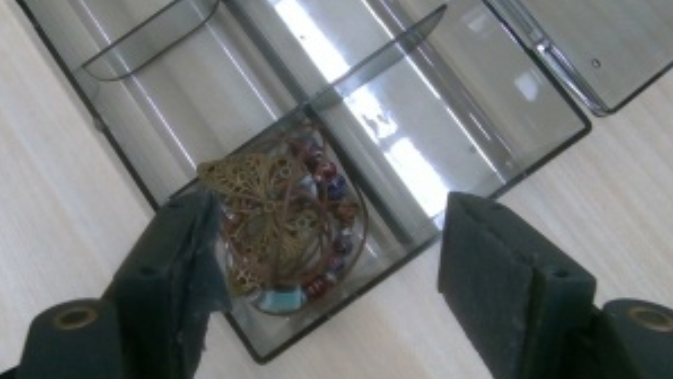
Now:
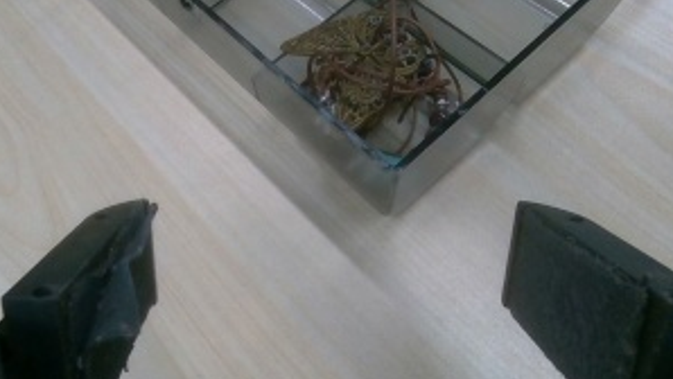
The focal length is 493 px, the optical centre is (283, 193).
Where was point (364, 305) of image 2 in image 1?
out of view
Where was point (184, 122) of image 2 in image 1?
[109, 195]
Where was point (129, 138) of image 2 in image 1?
[56, 203]
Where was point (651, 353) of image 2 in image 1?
on the gripper
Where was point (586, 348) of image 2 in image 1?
on the gripper
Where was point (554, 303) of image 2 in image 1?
on the gripper
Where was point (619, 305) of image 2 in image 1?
on the gripper
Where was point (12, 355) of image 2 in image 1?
on the gripper
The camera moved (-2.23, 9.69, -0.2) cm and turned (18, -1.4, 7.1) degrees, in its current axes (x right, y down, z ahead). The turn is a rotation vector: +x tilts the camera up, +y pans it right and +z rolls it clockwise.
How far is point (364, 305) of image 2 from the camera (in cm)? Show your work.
Same point in image 1: out of view, so can't triangulate
Estimated depth ~ 15.4 cm
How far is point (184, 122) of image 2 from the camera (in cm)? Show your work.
Same point in image 1: (109, 195)
Lens distortion: small
Without the rotation = (109, 195) rotated by (-18, 1.4, -7.1) degrees = (124, 377)
Disparity in y = 377 - 122 = 255 px
Pixels from centre = 377 - 193 = 184 px
Depth = (focal length * move down - pixels from centre * move ahead) / disparity = (493 * 9.69 - 184 * (-0.2)) / 255 = (4777.17 - (-36.8)) / 255 = 4813.97 / 255 = 18.9 cm
